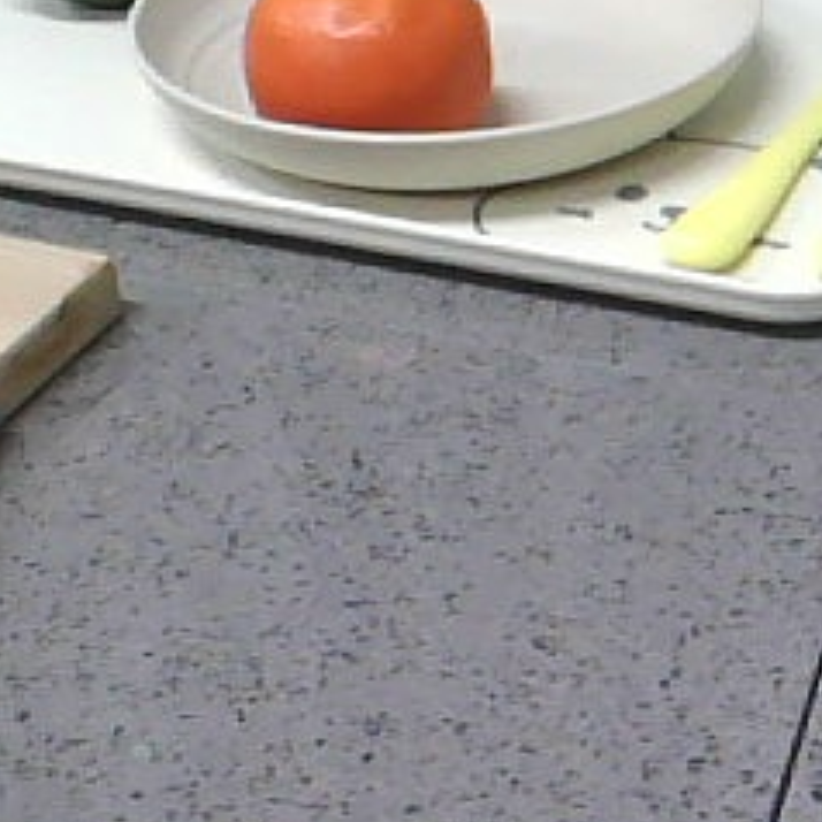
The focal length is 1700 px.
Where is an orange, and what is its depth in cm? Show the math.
Position in the image: (364, 36)
Edges: (246, 36), (488, 36)
Apparent size = 488 − 246 = 242 px
Physical size ≈ 6.8 cm
Depth = focal length × physical size / apparent size = 1700 × 6.8 / 242 = 47.8 cm
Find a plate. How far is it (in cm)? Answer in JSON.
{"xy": [623, 12], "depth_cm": 60.7}
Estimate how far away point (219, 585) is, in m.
0.367
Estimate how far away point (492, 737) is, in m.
0.331
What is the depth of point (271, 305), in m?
0.459
